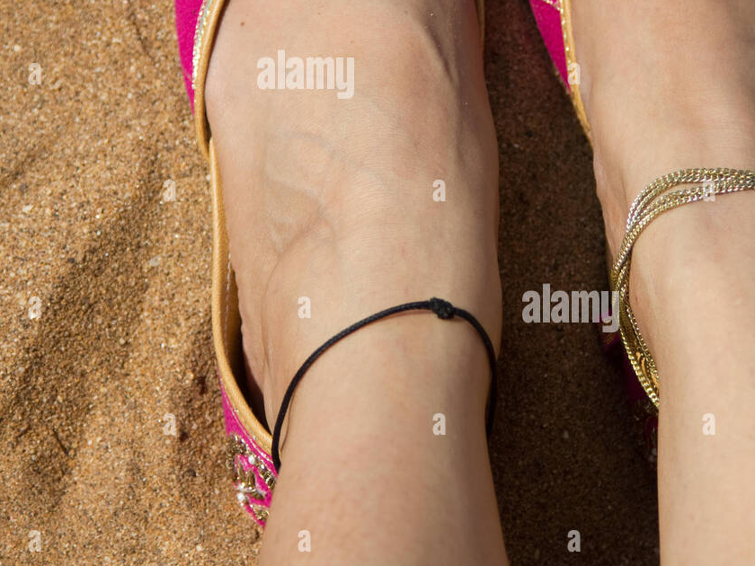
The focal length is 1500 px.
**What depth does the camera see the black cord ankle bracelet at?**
374 mm.

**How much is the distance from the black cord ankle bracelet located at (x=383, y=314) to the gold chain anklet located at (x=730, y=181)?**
97 mm.

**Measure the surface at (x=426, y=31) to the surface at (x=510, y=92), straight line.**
44 mm.

